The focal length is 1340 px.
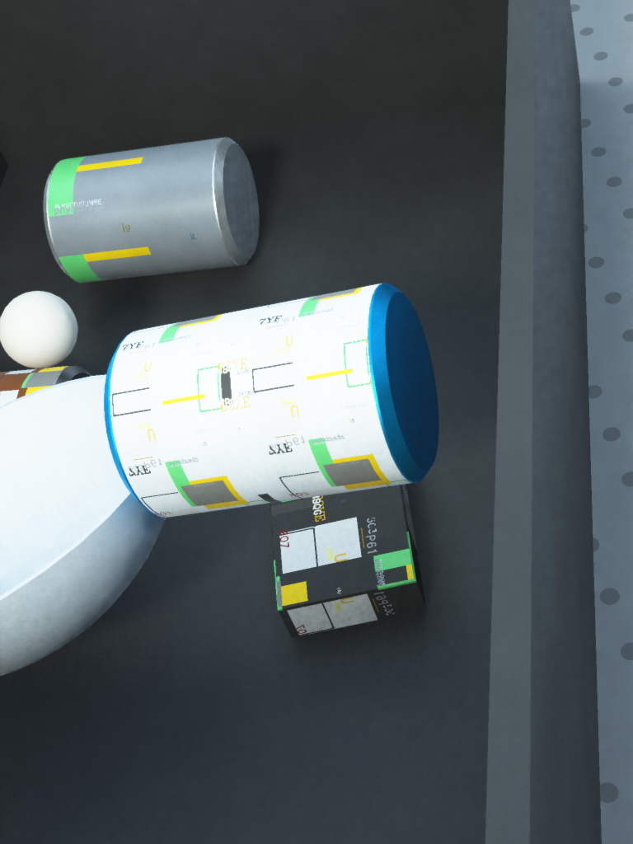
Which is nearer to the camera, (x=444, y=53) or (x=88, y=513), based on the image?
(x=88, y=513)

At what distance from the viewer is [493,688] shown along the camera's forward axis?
1.107ft

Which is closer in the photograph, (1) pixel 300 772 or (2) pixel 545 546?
(2) pixel 545 546

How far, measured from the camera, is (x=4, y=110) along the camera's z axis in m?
0.887

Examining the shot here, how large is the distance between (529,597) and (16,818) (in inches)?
13.27

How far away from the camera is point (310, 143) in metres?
0.856

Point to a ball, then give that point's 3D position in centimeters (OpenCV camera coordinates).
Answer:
[38, 330], at (-13.9, -4.6, 66.9)

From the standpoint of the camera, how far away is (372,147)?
32.97 inches

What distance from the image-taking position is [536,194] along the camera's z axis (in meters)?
0.460

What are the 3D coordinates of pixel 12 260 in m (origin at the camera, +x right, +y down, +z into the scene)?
(-0.194, -0.103, 0.855)

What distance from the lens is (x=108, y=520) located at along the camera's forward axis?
50.4 centimetres

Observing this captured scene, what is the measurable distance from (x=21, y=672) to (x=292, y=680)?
0.138 m

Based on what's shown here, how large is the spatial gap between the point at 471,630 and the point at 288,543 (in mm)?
93

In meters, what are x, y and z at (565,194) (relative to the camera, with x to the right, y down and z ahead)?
(0.115, -0.105, 0.616)

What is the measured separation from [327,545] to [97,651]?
0.126m

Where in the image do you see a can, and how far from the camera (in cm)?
[274,403], 46.7 cm

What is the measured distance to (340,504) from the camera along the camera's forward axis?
2.068 ft

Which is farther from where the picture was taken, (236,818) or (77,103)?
(77,103)

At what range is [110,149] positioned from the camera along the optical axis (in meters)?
0.903
